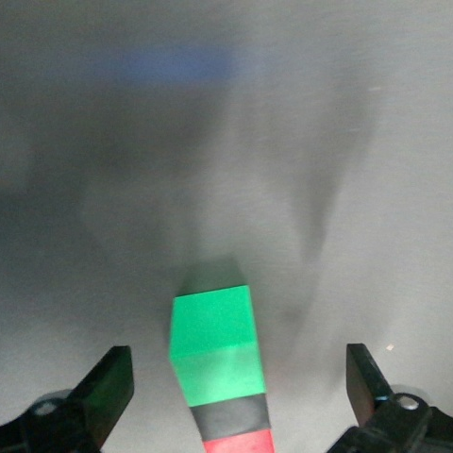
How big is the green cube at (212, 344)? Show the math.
Physical span ~ 4.8 cm
Endpoints: (204, 293), (222, 400)
Apparent span = sqrt((222 - 204)**2 + (400 - 293)**2) = 109 px
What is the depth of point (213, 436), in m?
0.177
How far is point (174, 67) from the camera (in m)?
0.119
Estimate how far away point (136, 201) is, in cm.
14.4
